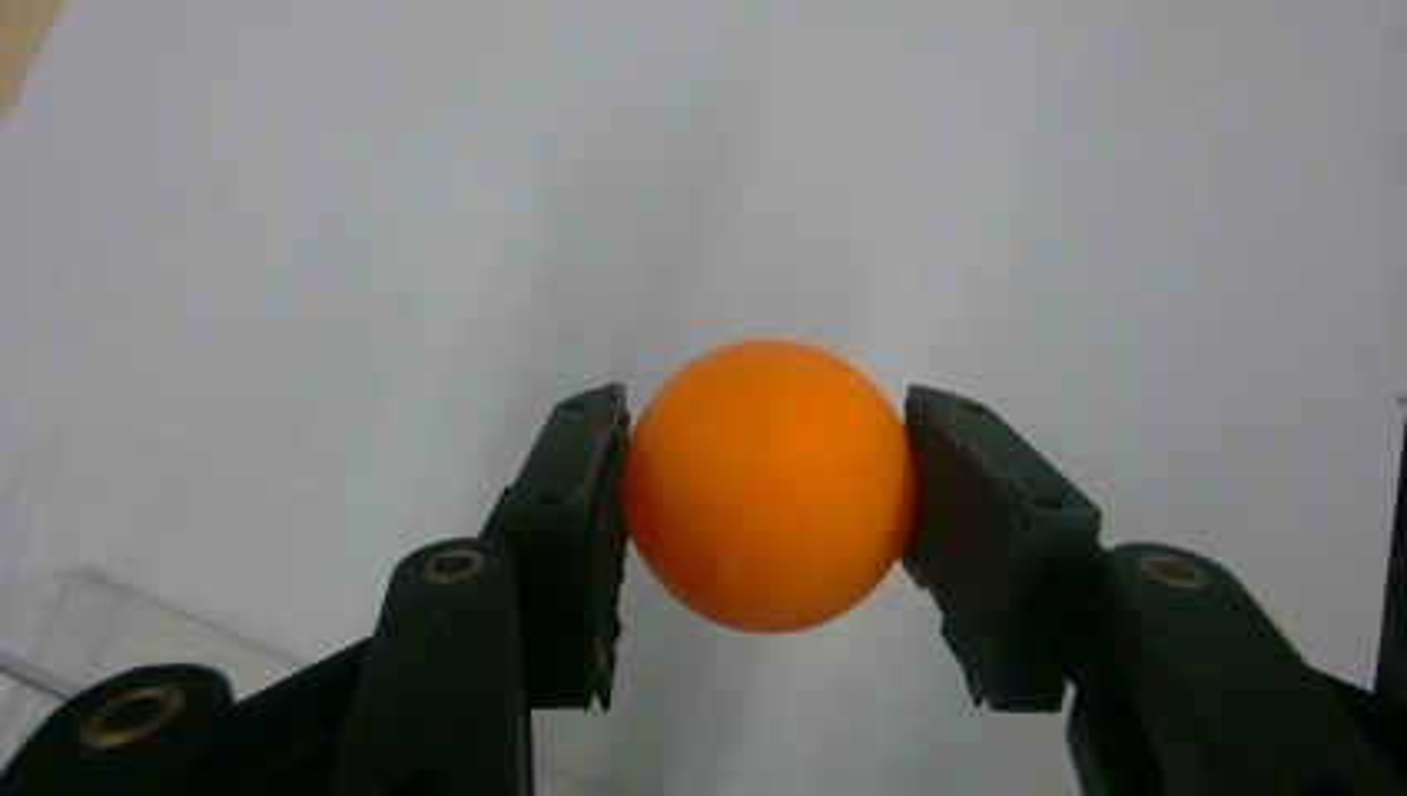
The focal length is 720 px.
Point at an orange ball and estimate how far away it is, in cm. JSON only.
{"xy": [768, 459], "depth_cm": 7.6}
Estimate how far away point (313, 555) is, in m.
0.234
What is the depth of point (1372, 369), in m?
0.196
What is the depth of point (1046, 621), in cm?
6.7
